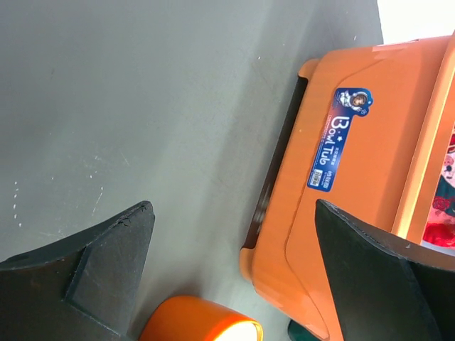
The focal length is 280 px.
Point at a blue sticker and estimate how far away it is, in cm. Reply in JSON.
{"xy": [351, 102], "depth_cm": 30.1}
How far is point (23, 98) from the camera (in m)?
0.154
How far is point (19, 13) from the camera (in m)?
0.146
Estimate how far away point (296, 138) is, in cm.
33.6
